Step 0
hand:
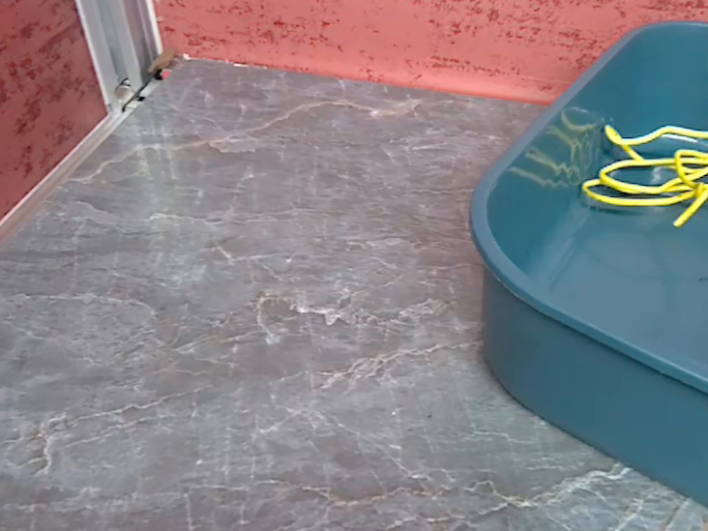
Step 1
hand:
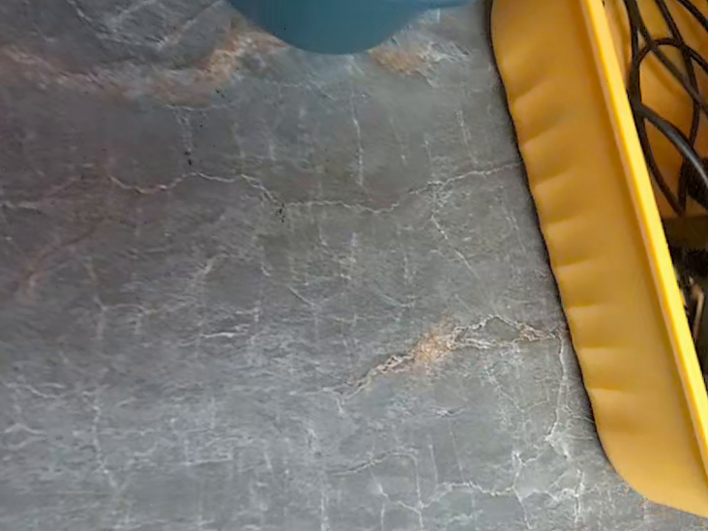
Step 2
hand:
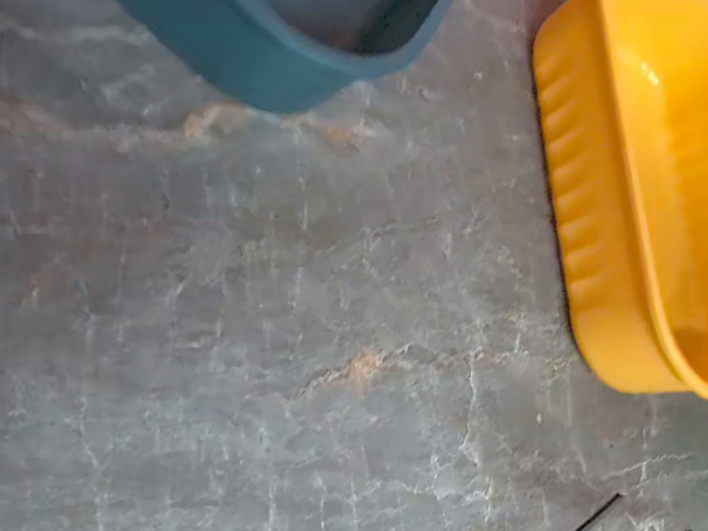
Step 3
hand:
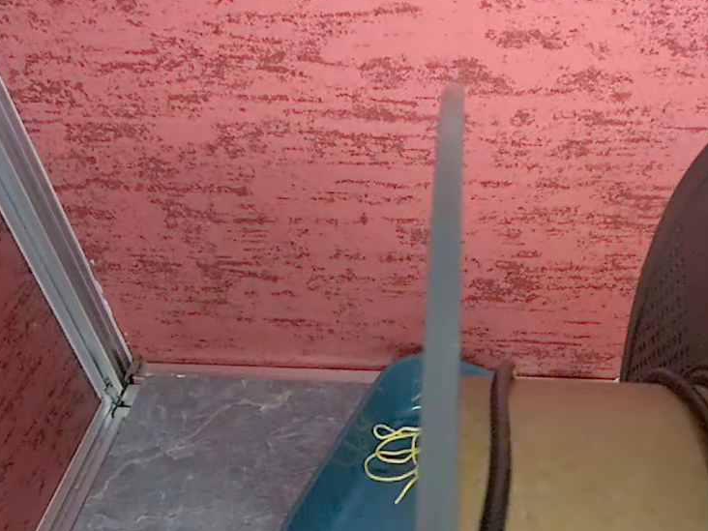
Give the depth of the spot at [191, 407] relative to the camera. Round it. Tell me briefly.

The depth of the spot at [191, 407] is 70 cm.

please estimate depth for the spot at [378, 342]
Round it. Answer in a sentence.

Seen from the camera, the spot at [378, 342] lies at a depth of 70 cm.

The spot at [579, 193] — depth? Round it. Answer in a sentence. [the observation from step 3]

The spot at [579, 193] has a depth from the camera of 54 cm.

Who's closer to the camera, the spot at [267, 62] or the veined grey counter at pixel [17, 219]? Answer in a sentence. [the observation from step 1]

Weighing the spot at [267, 62] against the veined grey counter at pixel [17, 219] for camera distance, the nearer is the veined grey counter at pixel [17, 219].

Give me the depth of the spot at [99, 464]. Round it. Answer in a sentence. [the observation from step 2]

In camera coordinates, the spot at [99, 464] has a depth of 22 cm.

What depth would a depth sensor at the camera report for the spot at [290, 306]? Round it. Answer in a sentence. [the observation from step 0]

The range from the camera to the spot at [290, 306] is 29 cm.

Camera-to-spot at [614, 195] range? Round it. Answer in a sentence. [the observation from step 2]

The range from the camera to the spot at [614, 195] is 32 cm.

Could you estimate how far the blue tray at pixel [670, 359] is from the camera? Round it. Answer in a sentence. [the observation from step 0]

The blue tray at pixel [670, 359] appears at a camera distance of 17 cm.

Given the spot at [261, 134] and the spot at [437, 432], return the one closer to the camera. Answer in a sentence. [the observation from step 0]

Of the spot at [261, 134] and the spot at [437, 432], the lower depth value goes to the spot at [437, 432].

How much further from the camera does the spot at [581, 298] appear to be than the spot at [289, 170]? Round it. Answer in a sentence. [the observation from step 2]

The additional distance from the camera to the spot at [581, 298], beyond the spot at [289, 170], is 6 cm.

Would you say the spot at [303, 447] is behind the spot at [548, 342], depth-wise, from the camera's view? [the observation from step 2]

No

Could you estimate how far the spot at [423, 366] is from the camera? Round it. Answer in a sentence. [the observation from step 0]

The camera sees the spot at [423, 366] at a depth of 26 cm.

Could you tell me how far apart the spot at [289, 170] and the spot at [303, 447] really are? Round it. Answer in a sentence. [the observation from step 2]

The vector from the spot at [289, 170] to the spot at [303, 447] has a length of 11 cm.

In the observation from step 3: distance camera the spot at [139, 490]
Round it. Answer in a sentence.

The spot at [139, 490] has a depth from the camera of 63 cm.

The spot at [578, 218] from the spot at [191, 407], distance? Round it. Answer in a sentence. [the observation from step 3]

Taking depth into account, the spot at [578, 218] and the spot at [191, 407] are 43 cm apart.

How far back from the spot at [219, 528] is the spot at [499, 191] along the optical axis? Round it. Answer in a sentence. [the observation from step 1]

The distance from the camera to the spot at [499, 191] exceeds that to the spot at [219, 528] by 6 cm.

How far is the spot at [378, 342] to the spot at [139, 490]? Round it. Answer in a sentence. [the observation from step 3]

The segment joining the spot at [378, 342] and the spot at [139, 490] has a length of 26 cm.

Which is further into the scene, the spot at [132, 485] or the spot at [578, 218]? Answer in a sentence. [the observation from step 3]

Comparing how far the spot at [132, 485] and the spot at [578, 218] are from the camera, the farther is the spot at [132, 485].

